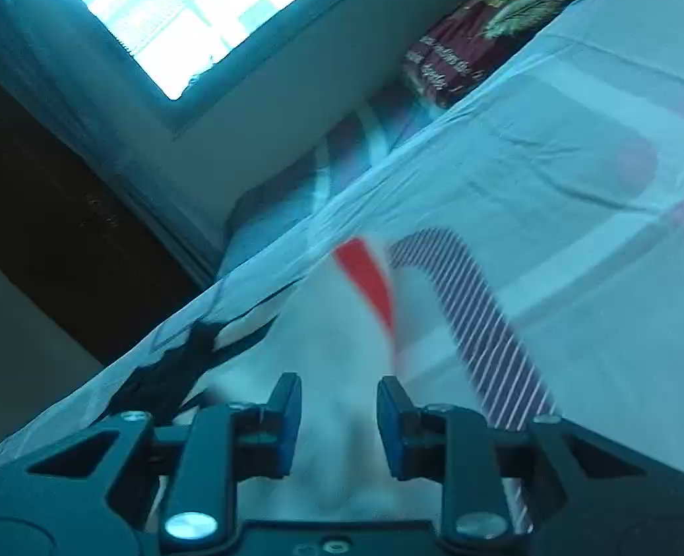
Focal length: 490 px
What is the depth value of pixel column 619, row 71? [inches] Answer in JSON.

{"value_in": 10.5}

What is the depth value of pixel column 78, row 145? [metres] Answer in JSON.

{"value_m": 1.592}

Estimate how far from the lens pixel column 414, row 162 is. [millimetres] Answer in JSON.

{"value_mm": 374}

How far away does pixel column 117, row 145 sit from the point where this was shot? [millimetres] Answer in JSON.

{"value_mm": 1649}

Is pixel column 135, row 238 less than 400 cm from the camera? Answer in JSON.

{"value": true}

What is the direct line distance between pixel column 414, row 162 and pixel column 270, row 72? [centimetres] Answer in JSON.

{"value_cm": 149.7}

